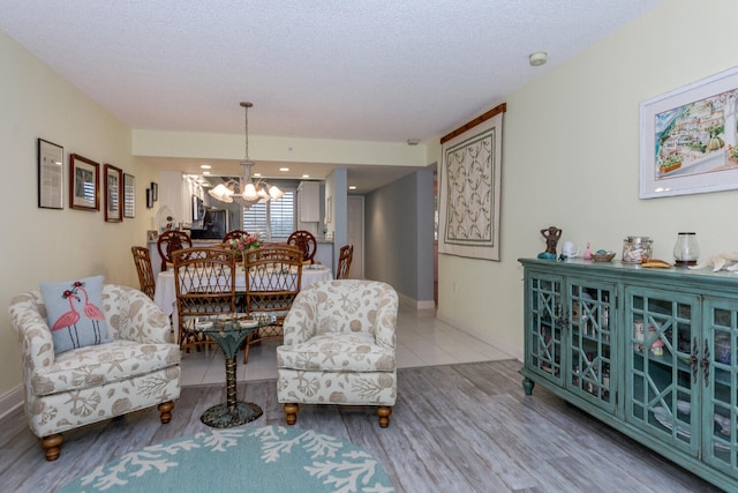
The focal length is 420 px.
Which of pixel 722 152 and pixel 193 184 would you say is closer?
pixel 722 152

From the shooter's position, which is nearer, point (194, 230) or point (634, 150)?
point (634, 150)

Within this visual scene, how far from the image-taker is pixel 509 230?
3.97 metres

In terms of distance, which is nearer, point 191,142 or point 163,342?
point 163,342

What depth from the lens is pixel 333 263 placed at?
5.99 metres

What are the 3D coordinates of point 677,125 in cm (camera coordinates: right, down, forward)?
(170, -67, 231)

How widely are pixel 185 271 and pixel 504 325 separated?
3.04 meters

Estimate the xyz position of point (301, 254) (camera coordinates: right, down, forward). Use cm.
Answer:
(-59, 7, 364)

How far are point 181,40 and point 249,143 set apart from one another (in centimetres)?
267

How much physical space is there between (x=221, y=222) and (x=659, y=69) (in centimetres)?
854

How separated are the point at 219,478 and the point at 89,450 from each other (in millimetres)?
836

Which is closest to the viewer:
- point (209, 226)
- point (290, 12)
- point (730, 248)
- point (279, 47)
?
point (730, 248)

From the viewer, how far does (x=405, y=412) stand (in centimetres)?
267

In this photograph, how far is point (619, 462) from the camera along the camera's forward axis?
208 cm

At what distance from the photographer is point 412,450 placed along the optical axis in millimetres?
2197

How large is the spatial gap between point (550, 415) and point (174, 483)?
2.16m

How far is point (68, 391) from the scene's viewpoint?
212cm

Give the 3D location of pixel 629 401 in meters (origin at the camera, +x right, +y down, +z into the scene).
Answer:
(1.32, 0.78, 2.11)

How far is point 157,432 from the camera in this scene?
239cm

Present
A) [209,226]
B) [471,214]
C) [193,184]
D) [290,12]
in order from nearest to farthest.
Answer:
[290,12] < [471,214] < [193,184] < [209,226]

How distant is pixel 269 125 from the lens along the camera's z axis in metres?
4.94

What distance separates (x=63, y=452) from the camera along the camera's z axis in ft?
7.14

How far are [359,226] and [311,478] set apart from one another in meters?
8.33
